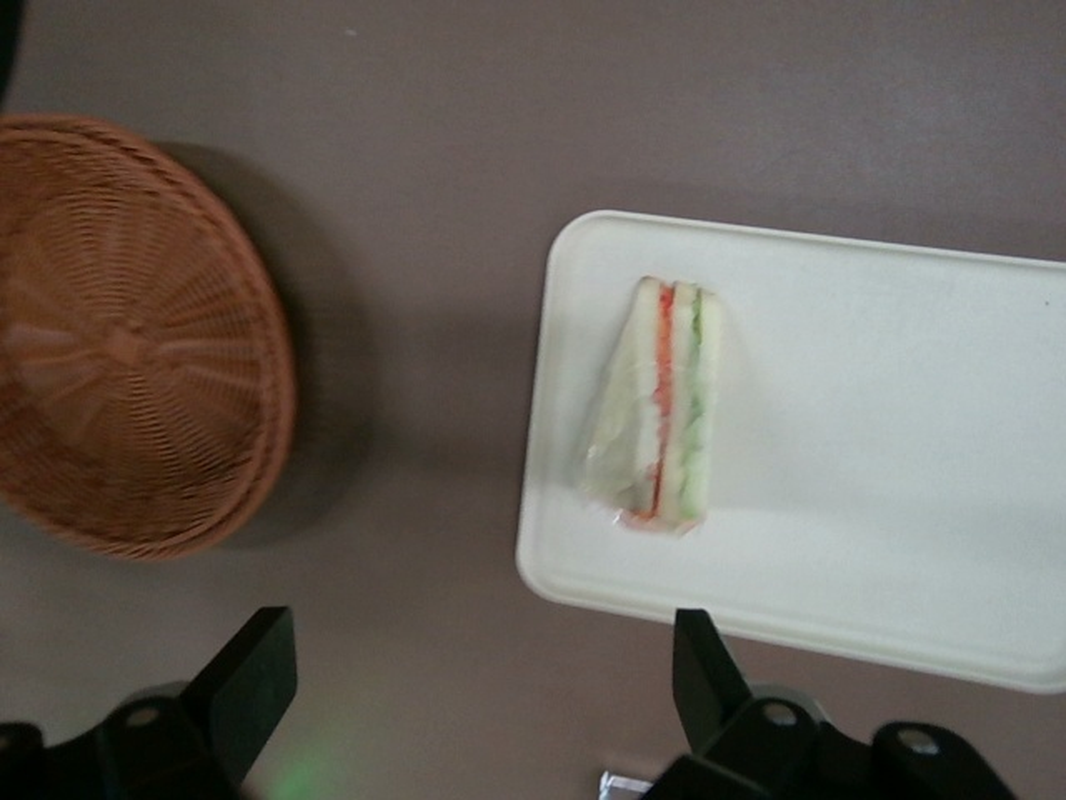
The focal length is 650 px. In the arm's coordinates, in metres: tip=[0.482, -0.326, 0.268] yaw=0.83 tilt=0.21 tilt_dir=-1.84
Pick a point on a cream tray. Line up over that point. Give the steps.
Cream tray: at (900, 434)
Going straight down, the gripper lands at: (591, 385)
Error right in the image ≈ 0.187 m
Error up in the image ≈ -0.024 m
Image right, in the arm's axes = (cos(yaw), sin(yaw)) = (cos(0.83), sin(0.83)) = (0.675, 0.738)
Image up, in the arm's axes = (-sin(yaw), cos(yaw)) = (-0.738, 0.675)
Move = error right · image right + error up · image up = 0.187 · (0.675, 0.738) + (-0.024) · (-0.738, 0.675) = (0.144, 0.122) m
Goal = tip + move = (0.482, -0.326) + (0.144, 0.122) = (0.626, -0.204) m
Length of the move = √(0.144² + 0.122²) = 0.189 m
Already lined up (within 0.02 m)? 0.189 ≥ 0.02, so no
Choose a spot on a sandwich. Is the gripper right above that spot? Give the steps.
Sandwich: at (657, 409)
Going straight down, the gripper lands at: (591, 385)
Error right in the image ≈ 0.041 m
Error up in the image ≈ 0.000 m
Image right, in the arm's axes = (cos(yaw), sin(yaw)) = (cos(0.83), sin(0.83)) = (0.675, 0.738)
Image up, in the arm's axes = (-sin(yaw), cos(yaw)) = (-0.738, 0.675)
Move = error right · image right + error up · image up = 0.041 · (0.675, 0.738) + 0.000 · (-0.738, 0.675) = (0.028, 0.030) m
Goal = tip + move = (0.482, -0.326) + (0.028, 0.030) = (0.510, -0.296) m
Length of the move = √(0.028² + 0.030²) = 0.041 m
Lined up (within 0.02 m)? 0.041 ≥ 0.02, so no
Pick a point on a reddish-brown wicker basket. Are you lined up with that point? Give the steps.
Reddish-brown wicker basket: at (115, 334)
Going straight down, the gripper lands at: (591, 385)
Error right in the image ≈ -0.336 m
Error up in the image ≈ 0.029 m
Image right, in the arm's axes = (cos(yaw), sin(yaw)) = (cos(0.83), sin(0.83)) = (0.675, 0.738)
Image up, in the arm's axes = (-sin(yaw), cos(yaw)) = (-0.738, 0.675)
Move = error right · image right + error up · image up = -0.336 · (0.675, 0.738) + 0.029 · (-0.738, 0.675) = (-0.248, -0.228) m
Goal = tip + move = (0.482, -0.326) + (-0.248, -0.228) = (0.234, -0.554) m
Length of the move = √((-0.248)² + (-0.228)²) = 0.337 m
Lined up (within 0.02 m)? 0.337 ≥ 0.02, so no
